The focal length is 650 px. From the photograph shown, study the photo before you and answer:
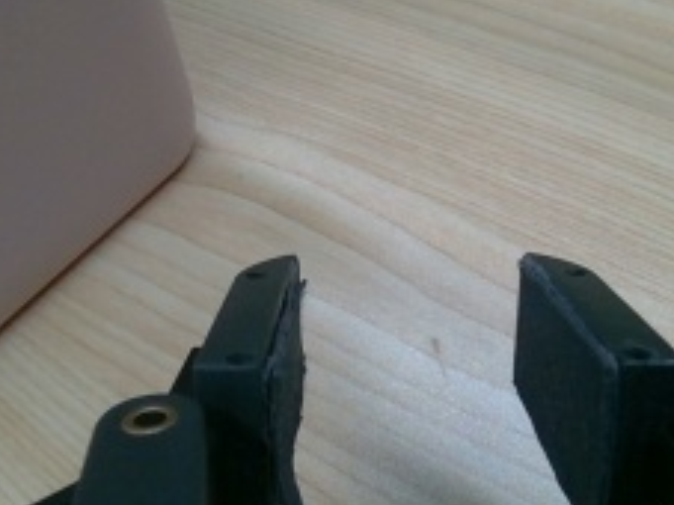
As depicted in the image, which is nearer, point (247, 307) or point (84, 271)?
point (247, 307)

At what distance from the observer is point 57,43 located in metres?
0.137

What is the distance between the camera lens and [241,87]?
8.37 inches

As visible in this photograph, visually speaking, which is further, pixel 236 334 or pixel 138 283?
pixel 138 283

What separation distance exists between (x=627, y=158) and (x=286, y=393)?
0.461 feet

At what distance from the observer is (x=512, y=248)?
16.5 cm

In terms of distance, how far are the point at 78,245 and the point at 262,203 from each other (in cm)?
4.9

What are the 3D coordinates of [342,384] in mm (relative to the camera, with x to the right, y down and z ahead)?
(2, 30, 146)

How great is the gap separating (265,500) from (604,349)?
4.2 centimetres

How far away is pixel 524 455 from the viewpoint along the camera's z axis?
13.3 centimetres

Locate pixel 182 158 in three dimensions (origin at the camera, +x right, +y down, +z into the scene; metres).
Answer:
(-0.044, -0.027, 0.187)

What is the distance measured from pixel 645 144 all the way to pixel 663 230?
0.032 meters

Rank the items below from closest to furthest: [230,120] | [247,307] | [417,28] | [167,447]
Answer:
[167,447] < [247,307] < [230,120] < [417,28]

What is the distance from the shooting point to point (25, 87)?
135 millimetres

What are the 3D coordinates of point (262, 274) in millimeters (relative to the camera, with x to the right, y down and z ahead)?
(-11, 3, 97)

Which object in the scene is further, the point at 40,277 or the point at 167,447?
the point at 40,277

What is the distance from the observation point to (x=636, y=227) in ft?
0.544

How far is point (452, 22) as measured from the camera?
8.83 inches

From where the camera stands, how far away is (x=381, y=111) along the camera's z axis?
200mm

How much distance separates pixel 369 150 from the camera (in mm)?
190

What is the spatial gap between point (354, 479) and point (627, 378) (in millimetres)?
77

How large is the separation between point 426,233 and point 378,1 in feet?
0.353

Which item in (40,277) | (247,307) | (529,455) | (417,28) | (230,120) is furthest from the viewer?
(417,28)
